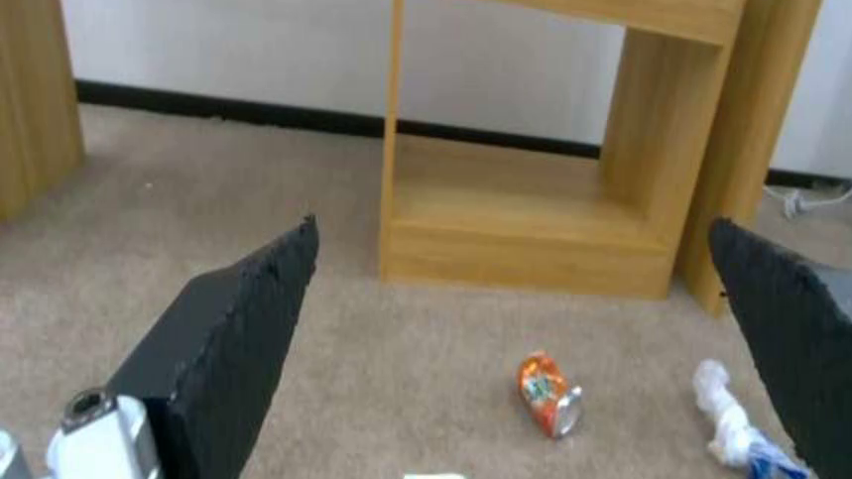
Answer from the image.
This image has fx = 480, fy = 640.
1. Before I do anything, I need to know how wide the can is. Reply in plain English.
roughly 6.5 cm
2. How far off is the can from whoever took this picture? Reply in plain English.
67.9 cm or so.
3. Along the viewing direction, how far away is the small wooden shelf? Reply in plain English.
Looks like 141.8 cm.
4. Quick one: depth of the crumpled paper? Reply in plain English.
Around 65.6 cm.
